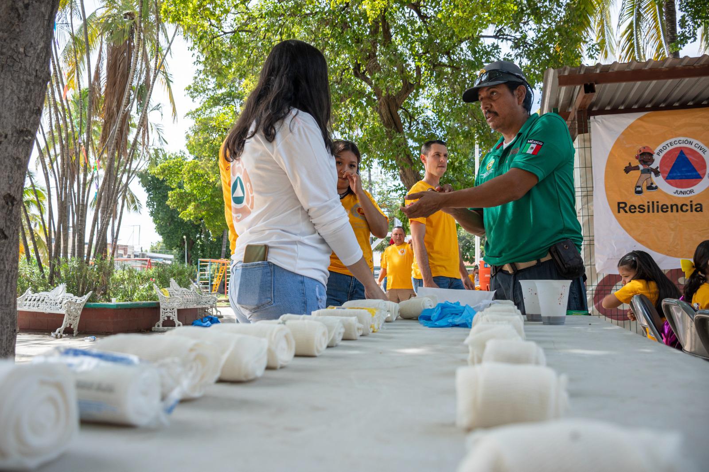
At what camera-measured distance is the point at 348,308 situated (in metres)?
1.91

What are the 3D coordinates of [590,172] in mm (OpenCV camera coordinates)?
(2719, -726, 5785)

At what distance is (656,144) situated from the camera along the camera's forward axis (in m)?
5.49

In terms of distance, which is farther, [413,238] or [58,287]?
[58,287]

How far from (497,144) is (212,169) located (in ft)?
53.8

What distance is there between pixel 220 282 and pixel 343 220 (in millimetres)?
21416

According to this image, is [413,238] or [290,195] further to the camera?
[413,238]

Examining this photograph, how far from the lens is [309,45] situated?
2305 mm

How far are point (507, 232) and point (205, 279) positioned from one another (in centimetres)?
2253

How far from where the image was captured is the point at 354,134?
1025 cm

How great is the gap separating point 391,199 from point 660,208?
31155 mm

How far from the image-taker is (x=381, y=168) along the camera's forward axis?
9.79 m

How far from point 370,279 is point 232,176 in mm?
753

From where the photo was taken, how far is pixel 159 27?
35.4 feet

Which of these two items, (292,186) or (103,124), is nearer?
(292,186)

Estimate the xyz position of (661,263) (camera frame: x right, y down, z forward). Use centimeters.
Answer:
(328, 30, 538)

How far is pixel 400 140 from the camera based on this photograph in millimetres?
8836

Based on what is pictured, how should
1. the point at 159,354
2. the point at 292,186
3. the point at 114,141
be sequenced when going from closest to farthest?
1. the point at 159,354
2. the point at 292,186
3. the point at 114,141

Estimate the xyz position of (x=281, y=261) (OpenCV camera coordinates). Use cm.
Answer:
(-28, 10, 194)

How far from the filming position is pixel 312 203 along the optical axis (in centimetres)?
194

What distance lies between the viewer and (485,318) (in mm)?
1526

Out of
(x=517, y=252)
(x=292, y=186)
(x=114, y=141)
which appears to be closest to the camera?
(x=292, y=186)

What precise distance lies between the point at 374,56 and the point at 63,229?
729cm
